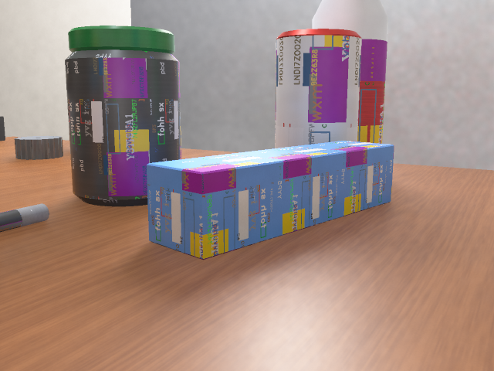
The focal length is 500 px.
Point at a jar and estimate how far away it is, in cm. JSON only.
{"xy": [120, 110], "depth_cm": 32.3}
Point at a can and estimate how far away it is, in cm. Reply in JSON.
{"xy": [316, 86], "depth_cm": 36.7}
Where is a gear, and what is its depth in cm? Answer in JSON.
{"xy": [38, 148], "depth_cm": 57.4}
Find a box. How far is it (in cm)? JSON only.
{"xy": [262, 193], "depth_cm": 25.5}
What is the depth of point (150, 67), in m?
0.33
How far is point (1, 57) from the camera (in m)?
3.62
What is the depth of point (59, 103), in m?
3.58
